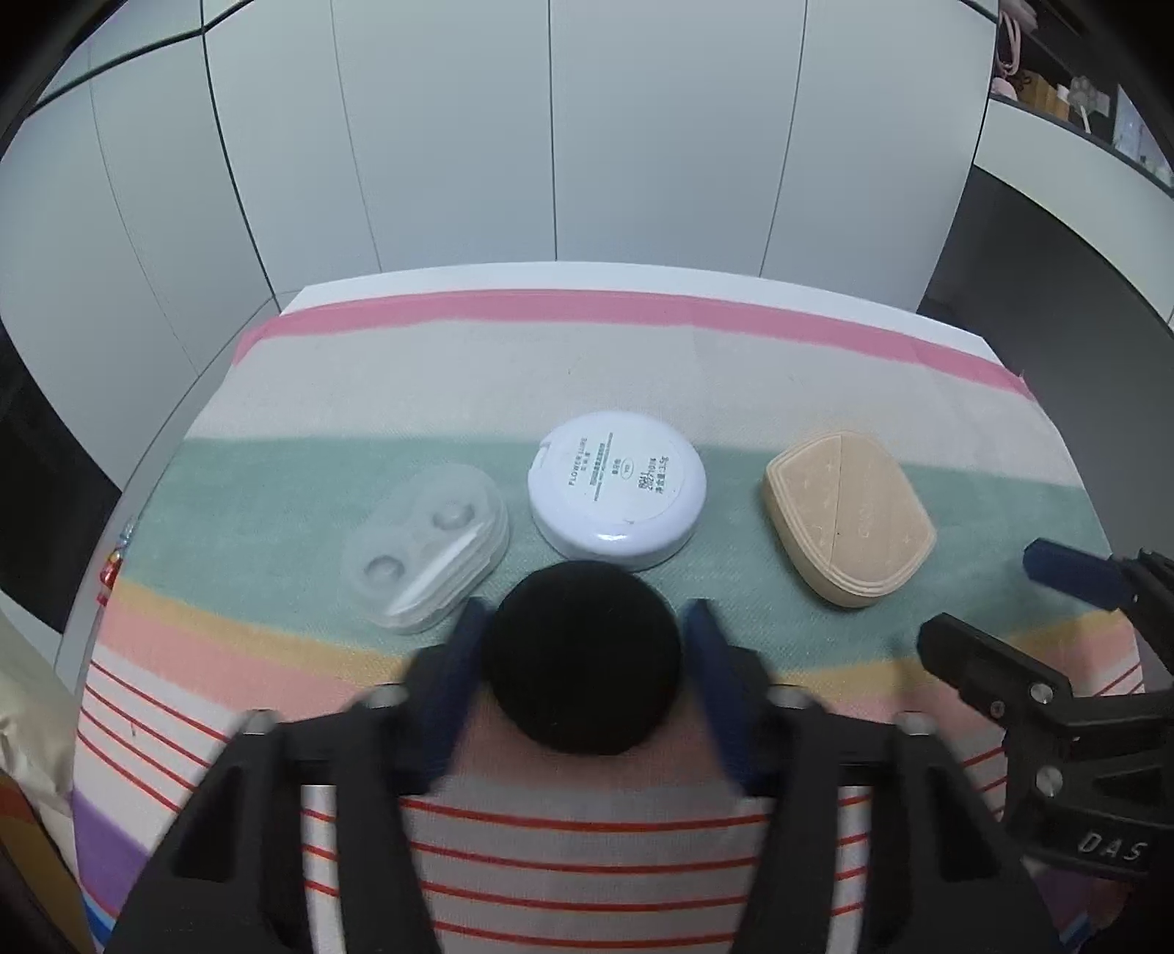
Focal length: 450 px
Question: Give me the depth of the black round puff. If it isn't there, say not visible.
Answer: 4.0 inches

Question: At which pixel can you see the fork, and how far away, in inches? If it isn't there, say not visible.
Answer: not visible

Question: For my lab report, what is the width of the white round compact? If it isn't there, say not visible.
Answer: 2.1 inches

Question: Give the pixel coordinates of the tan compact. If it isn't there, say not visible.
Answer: (847, 517)

